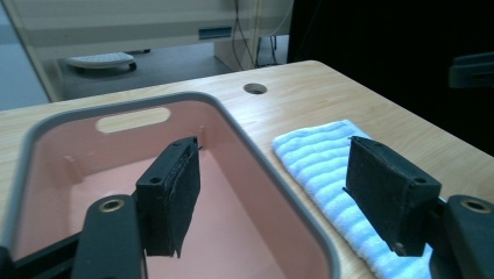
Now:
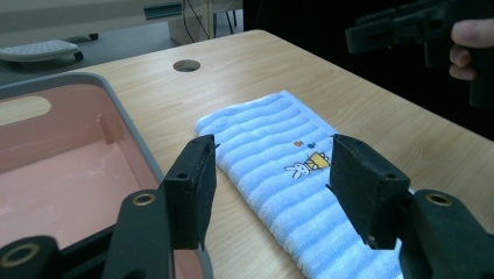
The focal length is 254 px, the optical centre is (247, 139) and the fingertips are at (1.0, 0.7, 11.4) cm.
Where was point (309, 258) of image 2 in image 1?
[383, 263]
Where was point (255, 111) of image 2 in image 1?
[323, 135]
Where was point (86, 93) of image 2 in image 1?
[198, 108]
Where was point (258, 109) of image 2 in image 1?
[324, 134]
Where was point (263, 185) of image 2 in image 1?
[338, 198]
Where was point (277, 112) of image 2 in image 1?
[341, 137]
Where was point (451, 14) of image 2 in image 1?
out of view
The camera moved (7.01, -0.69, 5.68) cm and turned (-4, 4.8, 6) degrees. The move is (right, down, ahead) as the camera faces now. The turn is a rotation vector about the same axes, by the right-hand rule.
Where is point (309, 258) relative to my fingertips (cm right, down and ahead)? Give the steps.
In image 1: (383, 263)
Lens distortion: small
Without the rotation = (383, 263) rotated by (4, -4.8, -6) degrees = (364, 225)
Shift in x = 364 - 309 = 55 px
Pixels from centre = 364 - 247 = 117 px
Depth = (focal length * move right - pixels from centre * move ahead) / shift = (254 * 7.01 - 117 * 5.68) / 55 = (1780.54 - 664.56) / 55 = 1115.98 / 55 = 20.3 cm
Right of the camera = (x - centre x) * depth / focal length = (309 - 247) * 20.3 / 254 = 5.0 cm
Down from the camera = (y - centre y) * depth / focal length = (258 - 139) * 20.3 / 254 = 9.5 cm
From the fingertips = (right, down, depth) - fingertips = (5.0, 9.5, 20.3) - (1.0, 0.7, 11.4) = (4.0, 8.8, 8.9) cm
Would the fingertips close on that exact spot? no
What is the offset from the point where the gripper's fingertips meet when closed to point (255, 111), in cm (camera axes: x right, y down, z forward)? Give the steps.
In image 1: (323, 135)
Lens distortion: small
Without the rotation = (323, 135) rotated by (4, -4.8, -6) degrees = (299, 111)
Shift in x = 299 - 255 = 44 px
Pixels from centre = 299 - 247 = 52 px
Depth = (focal length * move right - pixels from centre * move ahead) / shift = (254 * 7.01 - 52 * 5.68) / 44 = (1780.54 - 295.36) / 44 = 1485.18 / 44 = 33.8 cm
Right of the camera = (x - centre x) * depth / focal length = (255 - 247) * 33.8 / 254 = 1.1 cm
Down from the camera = (y - centre y) * depth / focal length = (111 - 139) * 33.8 / 254 = -3.7 cm
From the fingertips = (right, down, depth) - fingertips = (1.1, -3.7, 33.8) - (1.0, 0.7, 11.4) = (0.1, -4.4, 22.4) cm
Would the fingertips close on that exact spot? no
